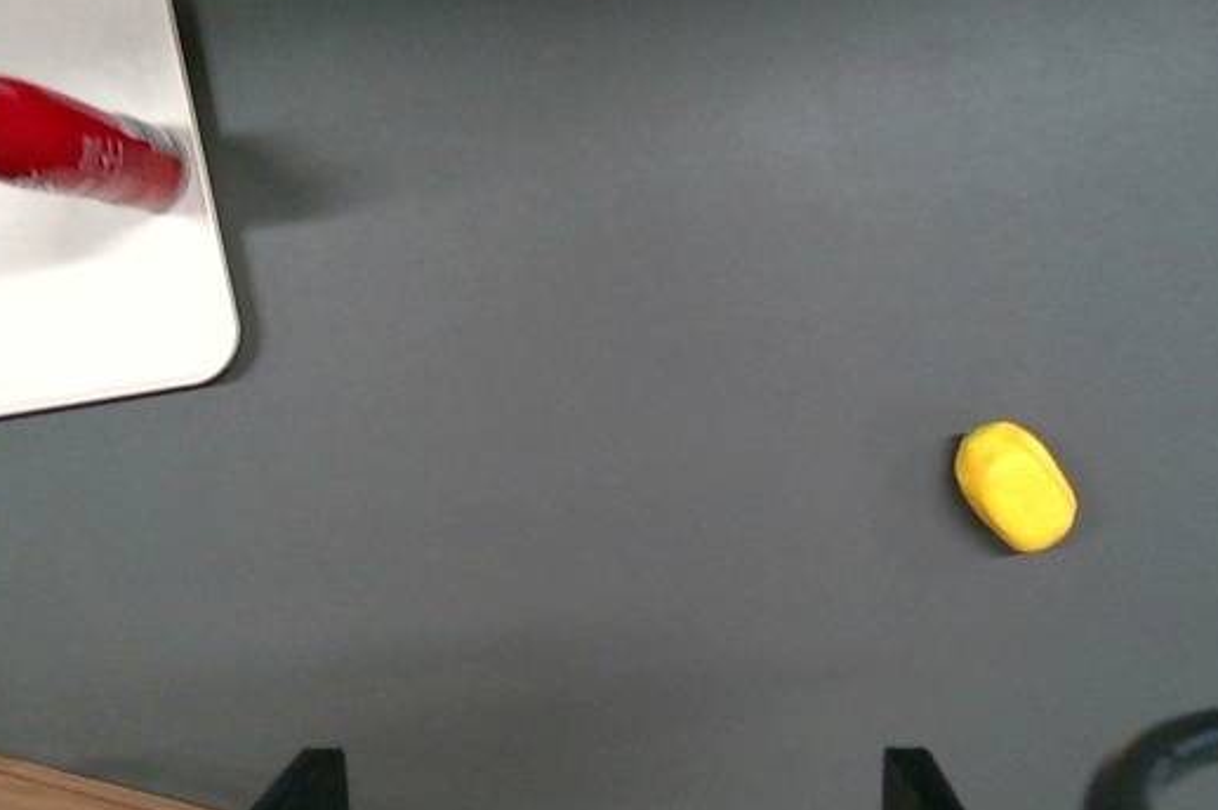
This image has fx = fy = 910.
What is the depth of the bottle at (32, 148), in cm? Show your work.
Real size ≈ 4.8 cm
Endpoints: (21, 184), (51, 92)
Size in the image = sqrt((51 - 21)^2 + (184 - 92)^2) = 97 px
Depth = focal length * real size / size in the image = 910 * 4.8 / 97 = 45.0 cm
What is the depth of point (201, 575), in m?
0.584
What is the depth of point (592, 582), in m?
0.571
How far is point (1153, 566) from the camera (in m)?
0.553
